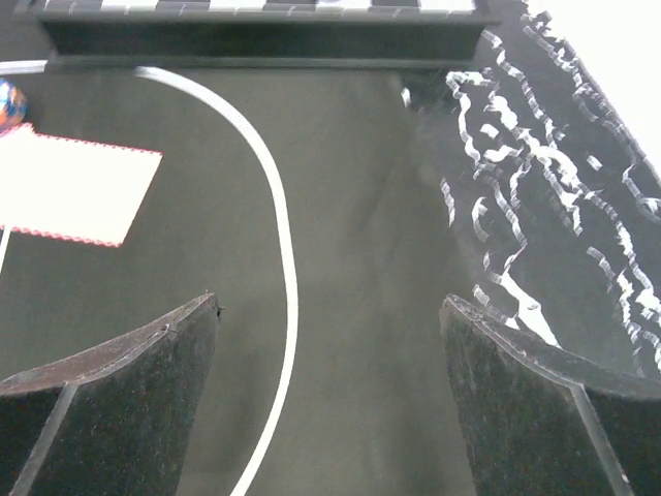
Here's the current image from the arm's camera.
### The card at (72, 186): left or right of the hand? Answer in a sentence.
It's left for the card at (72, 186).

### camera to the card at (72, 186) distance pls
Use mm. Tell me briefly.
236 mm from the camera.

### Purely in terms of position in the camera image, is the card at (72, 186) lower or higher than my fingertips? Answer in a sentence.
In the camera image, the card at (72, 186) appears higher than the fingertips.

